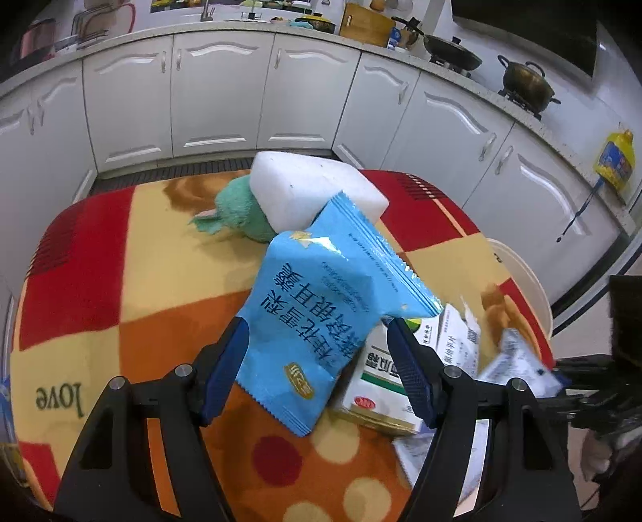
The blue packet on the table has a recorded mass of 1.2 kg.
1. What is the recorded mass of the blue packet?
The recorded mass of the blue packet is 1.2 kg.
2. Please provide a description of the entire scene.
A table with a colourful patchwork covering stands in a kitchen, holding a blue packet, a white block, a white box and several other items. A black two-fingered gripper reaches in from the bottom of the view. Behind the table, white cabinets run beneath a countertop with cookware on it.
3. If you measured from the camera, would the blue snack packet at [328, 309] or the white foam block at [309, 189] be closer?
The blue snack packet.
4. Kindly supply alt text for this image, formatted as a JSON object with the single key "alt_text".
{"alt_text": "A black robotic gripper in front of a blue packet and other items on a patchwork-covered table in a white kitchen"}
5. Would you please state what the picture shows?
The picture shows a black gripper positioned before an assortment of packaged goods and soft items on a brightly coloured table in a kitchen.
